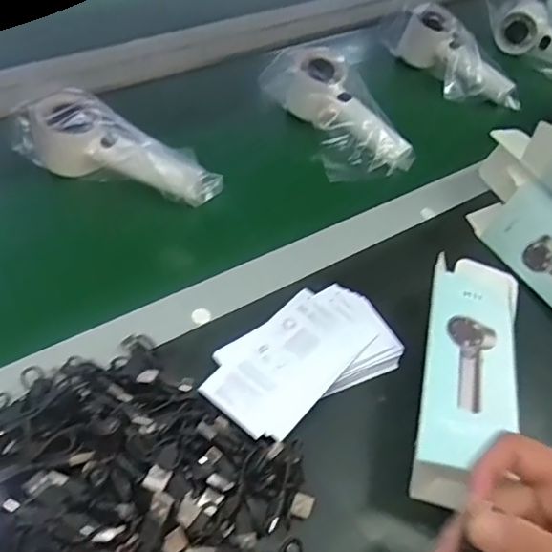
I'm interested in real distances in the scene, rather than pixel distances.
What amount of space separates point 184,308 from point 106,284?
22.9cm

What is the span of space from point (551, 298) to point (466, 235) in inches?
3.94

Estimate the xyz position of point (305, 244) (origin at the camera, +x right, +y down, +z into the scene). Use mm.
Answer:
(28, -29, 532)

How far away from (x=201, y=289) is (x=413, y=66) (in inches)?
19.06

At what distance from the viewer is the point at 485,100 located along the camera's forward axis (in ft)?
2.393

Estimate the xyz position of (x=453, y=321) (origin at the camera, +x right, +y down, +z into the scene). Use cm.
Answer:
(13.0, 3.3, 41.2)

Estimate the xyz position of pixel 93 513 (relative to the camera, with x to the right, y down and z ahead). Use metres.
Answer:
(-0.099, 0.128, 0.303)

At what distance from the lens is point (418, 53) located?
74.7cm

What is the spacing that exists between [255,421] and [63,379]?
5.38 inches

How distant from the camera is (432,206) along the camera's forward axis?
570 mm

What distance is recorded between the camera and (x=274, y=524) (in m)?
0.343

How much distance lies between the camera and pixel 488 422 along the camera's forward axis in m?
0.349

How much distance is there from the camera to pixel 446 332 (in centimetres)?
40.1

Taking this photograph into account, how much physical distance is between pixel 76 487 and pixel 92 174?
318 millimetres

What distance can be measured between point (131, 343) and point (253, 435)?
119 millimetres

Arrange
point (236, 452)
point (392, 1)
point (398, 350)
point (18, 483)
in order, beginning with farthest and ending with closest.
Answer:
point (392, 1) → point (398, 350) → point (236, 452) → point (18, 483)

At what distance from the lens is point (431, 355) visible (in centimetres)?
38.8

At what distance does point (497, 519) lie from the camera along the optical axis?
264 millimetres

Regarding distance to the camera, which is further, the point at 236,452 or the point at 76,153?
the point at 76,153

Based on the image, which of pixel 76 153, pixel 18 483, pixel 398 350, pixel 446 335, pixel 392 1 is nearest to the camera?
pixel 18 483

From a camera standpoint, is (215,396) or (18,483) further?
(215,396)

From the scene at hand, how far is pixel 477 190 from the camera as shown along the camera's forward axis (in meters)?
0.596

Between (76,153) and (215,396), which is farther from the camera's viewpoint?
(76,153)
